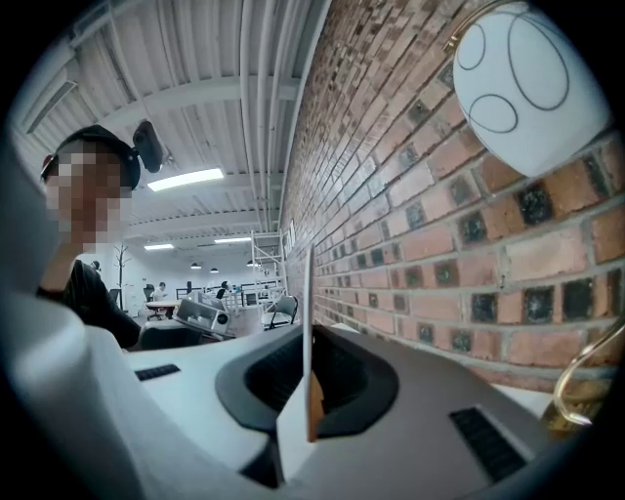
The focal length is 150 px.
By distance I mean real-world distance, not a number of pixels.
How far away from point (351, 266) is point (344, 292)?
5.40 inches

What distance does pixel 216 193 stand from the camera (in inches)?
112.49

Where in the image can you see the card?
(308, 322)

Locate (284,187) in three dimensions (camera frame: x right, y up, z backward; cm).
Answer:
(-42.3, 98.6, -222.0)

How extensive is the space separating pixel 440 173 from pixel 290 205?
1.740 meters

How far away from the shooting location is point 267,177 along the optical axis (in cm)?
219.7

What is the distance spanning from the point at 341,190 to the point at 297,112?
1220 mm

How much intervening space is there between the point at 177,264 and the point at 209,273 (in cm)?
141.2

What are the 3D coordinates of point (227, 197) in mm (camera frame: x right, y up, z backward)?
(-1992, 1213, -3109)

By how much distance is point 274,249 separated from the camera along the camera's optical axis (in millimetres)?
3394

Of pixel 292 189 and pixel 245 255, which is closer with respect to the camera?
pixel 292 189

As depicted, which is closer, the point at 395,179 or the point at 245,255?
the point at 395,179

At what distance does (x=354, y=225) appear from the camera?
0.481 metres

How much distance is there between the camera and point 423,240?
24.5 centimetres

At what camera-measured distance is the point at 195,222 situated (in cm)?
344.9

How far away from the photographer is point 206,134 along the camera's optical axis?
147.9 centimetres

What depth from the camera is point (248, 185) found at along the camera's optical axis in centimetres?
252.6

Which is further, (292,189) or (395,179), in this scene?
(292,189)
